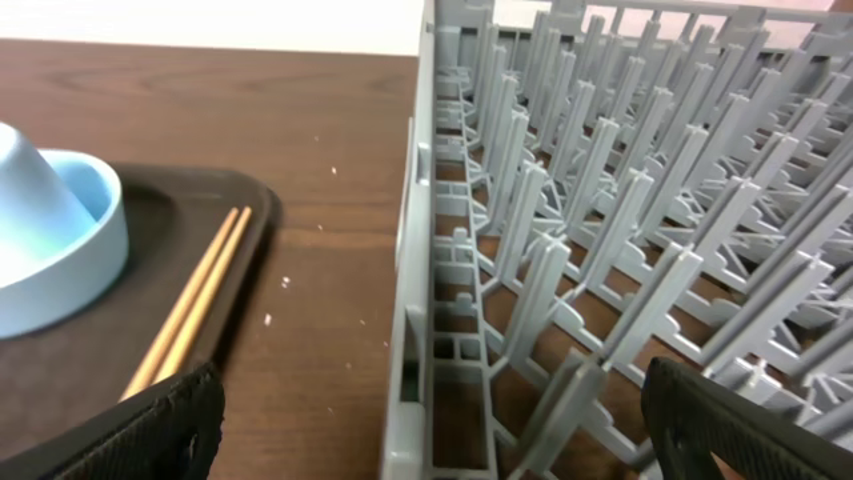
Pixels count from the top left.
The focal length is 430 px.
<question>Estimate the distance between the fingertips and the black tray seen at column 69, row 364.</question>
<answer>216 millimeters</answer>
